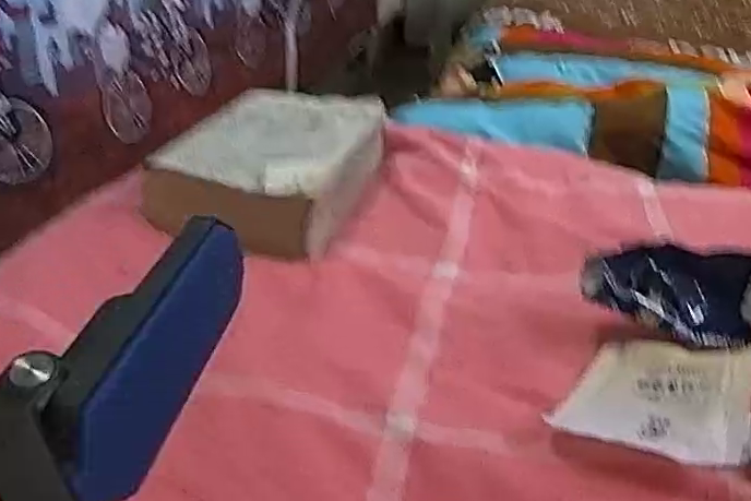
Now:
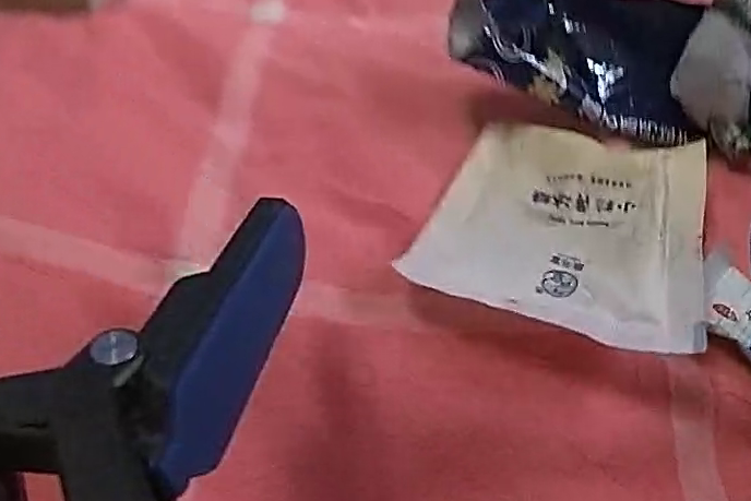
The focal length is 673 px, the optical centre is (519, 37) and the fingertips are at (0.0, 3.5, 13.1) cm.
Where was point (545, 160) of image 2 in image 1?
[646, 361]
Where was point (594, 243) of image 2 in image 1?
[678, 409]
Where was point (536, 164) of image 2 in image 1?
[640, 363]
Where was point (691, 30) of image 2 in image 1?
out of view
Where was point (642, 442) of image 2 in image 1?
out of view
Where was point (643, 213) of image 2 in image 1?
[713, 390]
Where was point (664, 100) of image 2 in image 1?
[736, 321]
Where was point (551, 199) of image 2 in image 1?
[650, 384]
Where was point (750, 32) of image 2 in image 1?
out of view
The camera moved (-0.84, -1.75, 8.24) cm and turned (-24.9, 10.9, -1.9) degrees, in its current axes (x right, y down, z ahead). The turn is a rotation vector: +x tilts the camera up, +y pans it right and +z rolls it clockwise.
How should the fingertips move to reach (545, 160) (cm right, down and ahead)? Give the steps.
In image 1: (646, 361)
Lens distortion: too large to triangulate
Depth ~ 16.7 cm
Right of the camera = (x - centre x) * depth / focal length = (545 - 519) * 16.7 / 673 = 0.6 cm
Down from the camera = (y - centre y) * depth / focal length = (160 - 37) * 16.7 / 673 = 3.1 cm
From the fingertips = (right, down, depth) - fingertips = (0.6, 3.1, 16.7) - (0.0, 3.5, 13.1) = (0.6, -0.4, 3.6) cm
Would the fingertips close on that exact spot? no
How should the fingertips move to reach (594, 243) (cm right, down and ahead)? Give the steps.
In image 1: (678, 409)
Lens distortion: too large to triangulate
Depth ~ 14.6 cm
Right of the camera = (x - centre x) * depth / focal length = (594 - 519) * 14.6 / 673 = 1.6 cm
Down from the camera = (y - centre y) * depth / focal length = (243 - 37) * 14.6 / 673 = 4.5 cm
From the fingertips = (right, down, depth) - fingertips = (1.6, 4.5, 14.6) - (0.0, 3.5, 13.1) = (1.6, 1.0, 1.5) cm
Would the fingertips close on that exact spot? maybe
